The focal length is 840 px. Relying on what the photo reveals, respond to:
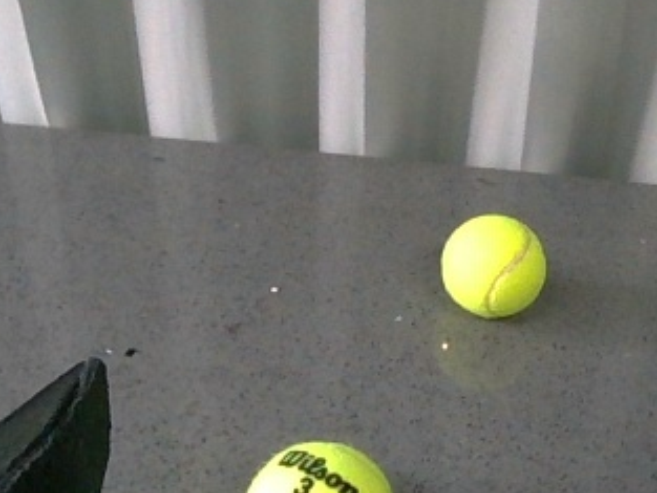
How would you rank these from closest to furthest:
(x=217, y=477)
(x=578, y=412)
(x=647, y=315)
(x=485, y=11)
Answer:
(x=217, y=477) → (x=578, y=412) → (x=647, y=315) → (x=485, y=11)

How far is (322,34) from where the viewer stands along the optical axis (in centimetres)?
66.7

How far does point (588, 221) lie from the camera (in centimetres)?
65.0

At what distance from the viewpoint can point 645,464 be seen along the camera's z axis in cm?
43.8

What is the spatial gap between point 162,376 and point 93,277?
0.377 ft

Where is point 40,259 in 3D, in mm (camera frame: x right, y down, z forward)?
(-198, 8, 589)

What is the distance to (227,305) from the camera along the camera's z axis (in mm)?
549

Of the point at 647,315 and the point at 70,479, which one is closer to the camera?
the point at 70,479

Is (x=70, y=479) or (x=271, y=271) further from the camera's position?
(x=271, y=271)

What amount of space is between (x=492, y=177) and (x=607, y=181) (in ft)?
0.33

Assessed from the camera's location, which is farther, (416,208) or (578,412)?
(416,208)

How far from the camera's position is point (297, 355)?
1.669 ft

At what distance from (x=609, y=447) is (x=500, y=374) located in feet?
0.25

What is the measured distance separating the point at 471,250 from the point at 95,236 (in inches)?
10.82

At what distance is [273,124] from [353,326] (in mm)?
260

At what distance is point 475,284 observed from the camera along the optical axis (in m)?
0.51

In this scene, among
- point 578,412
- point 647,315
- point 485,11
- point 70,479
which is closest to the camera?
point 70,479

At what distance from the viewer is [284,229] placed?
630mm

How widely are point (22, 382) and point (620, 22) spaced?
0.49m

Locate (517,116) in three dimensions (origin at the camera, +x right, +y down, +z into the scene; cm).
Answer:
(15.6, -10.7, 68.2)

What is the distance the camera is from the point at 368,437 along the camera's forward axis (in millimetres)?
453

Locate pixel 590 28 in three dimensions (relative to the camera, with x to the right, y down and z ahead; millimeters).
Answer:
(204, -169, 635)

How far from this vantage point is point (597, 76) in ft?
2.16
